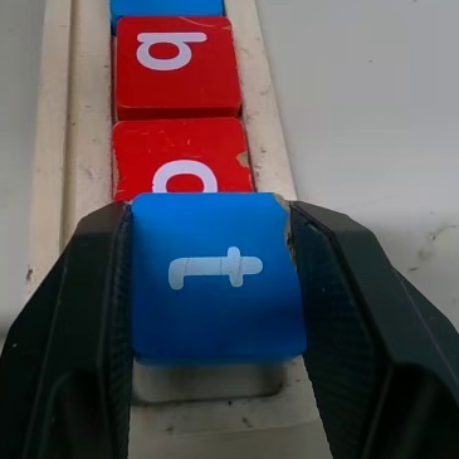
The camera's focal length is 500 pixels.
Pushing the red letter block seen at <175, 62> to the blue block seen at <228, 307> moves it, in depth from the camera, closer
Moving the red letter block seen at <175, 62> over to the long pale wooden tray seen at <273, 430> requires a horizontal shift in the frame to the right.
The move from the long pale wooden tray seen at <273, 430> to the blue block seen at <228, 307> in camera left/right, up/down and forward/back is 10 millimetres to the left, 26 millimetres up and 10 millimetres back.
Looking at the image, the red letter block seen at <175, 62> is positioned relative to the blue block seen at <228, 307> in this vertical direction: up.
